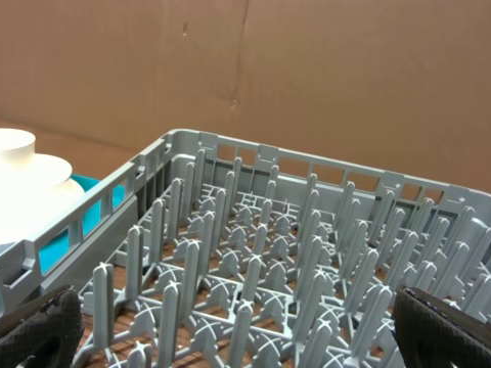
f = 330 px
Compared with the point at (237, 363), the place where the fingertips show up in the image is higher.
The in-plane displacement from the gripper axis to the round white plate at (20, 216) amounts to 24cm to the left and 12cm down.
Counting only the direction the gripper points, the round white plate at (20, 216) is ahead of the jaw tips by 24cm.
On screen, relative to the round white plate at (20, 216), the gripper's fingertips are lower.
